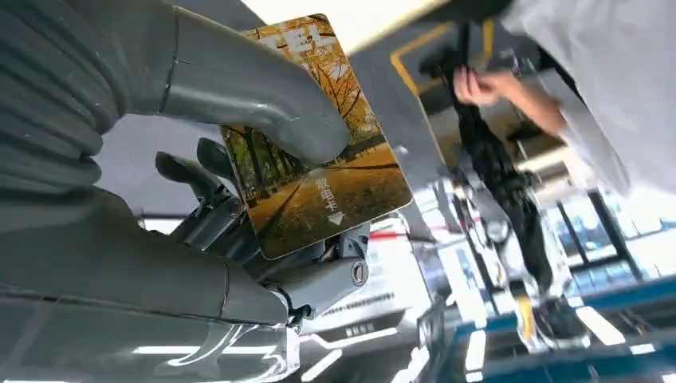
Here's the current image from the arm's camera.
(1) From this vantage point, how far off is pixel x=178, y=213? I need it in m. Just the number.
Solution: 3.6
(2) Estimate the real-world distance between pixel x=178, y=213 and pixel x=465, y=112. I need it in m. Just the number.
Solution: 2.9
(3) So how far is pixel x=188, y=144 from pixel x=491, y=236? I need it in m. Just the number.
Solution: 1.9
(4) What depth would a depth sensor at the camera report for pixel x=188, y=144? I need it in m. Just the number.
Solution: 2.3
